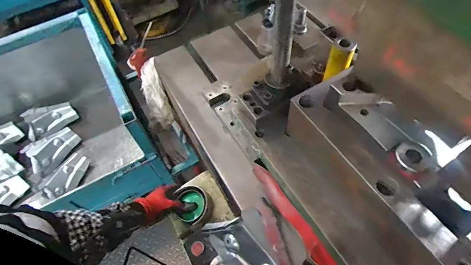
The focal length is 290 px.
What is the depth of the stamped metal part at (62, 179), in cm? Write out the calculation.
Edges: (87, 157), (47, 198)
Actual size ≈ 23.0 cm
Apparent size = sqrt((87 - 47)^2 + (198 - 157)^2) = 57 px
Depth = focal length * actual size / apparent size = 290 * 23.0 / 57 = 117.0 cm
